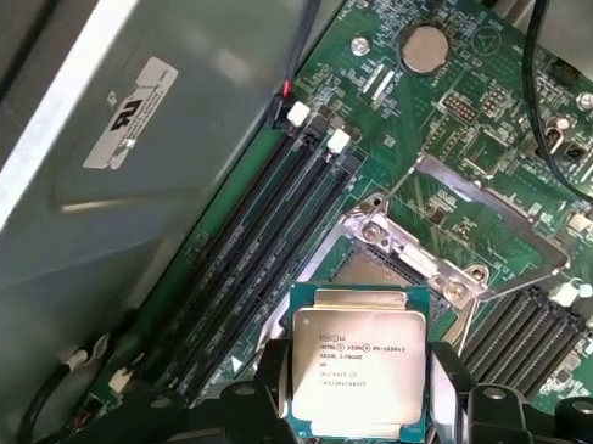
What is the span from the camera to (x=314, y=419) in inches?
5.53

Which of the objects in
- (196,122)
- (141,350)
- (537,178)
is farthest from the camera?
(141,350)

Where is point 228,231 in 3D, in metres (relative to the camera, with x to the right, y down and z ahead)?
(-0.031, 0.005, 0.225)

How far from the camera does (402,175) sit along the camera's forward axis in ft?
0.710

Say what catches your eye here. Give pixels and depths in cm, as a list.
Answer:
- open cpu socket (413, 248): 20.9 cm
- green motherboard (480, 104): 20.8 cm

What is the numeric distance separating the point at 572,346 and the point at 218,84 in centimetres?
18.8

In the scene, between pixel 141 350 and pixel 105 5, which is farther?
pixel 141 350

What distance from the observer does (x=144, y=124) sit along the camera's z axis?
0.413ft

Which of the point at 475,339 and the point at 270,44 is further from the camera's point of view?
the point at 475,339

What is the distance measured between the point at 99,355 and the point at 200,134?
0.414 ft

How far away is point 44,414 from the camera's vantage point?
8.32 inches

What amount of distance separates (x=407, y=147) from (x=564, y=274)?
9.2 cm

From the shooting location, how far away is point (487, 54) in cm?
20.6

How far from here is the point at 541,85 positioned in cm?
20.4

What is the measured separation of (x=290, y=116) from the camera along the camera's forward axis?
0.668ft

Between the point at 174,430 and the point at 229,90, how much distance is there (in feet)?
0.362

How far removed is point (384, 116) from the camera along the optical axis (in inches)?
8.47

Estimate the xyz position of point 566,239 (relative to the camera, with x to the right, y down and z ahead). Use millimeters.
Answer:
(122, 8, 209)
